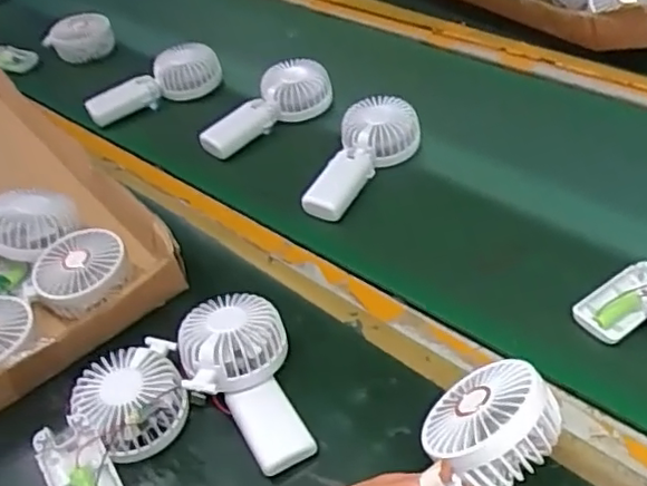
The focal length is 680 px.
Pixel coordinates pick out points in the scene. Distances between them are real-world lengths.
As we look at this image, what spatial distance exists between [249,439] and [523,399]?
0.712 feet

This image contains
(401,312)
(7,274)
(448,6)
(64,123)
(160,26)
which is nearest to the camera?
(401,312)

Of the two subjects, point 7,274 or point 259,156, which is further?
point 259,156

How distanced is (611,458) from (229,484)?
284 mm

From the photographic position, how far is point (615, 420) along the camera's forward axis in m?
0.508

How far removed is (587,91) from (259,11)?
549 millimetres

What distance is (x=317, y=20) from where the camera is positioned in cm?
109.4

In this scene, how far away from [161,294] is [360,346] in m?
0.195

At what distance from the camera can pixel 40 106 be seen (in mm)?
942

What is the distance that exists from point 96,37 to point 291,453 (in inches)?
31.43

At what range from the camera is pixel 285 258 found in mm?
673

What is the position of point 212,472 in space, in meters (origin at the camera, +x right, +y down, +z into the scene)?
(-0.087, 0.179, 0.529)

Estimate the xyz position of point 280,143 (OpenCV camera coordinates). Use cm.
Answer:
(-5.4, -12.7, 85.9)

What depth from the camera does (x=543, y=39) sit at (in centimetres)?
94.4

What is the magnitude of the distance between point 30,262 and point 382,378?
0.375 meters

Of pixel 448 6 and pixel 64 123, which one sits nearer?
pixel 64 123

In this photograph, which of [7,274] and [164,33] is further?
[164,33]

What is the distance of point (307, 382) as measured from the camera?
1.854 ft

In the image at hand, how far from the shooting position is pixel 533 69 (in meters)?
0.906

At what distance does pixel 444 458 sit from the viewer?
42.1cm

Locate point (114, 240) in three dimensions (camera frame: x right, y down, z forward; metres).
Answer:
(-0.202, -0.003, 0.655)

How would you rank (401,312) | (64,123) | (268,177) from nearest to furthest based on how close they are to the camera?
(401,312), (268,177), (64,123)

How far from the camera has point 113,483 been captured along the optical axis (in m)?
0.502
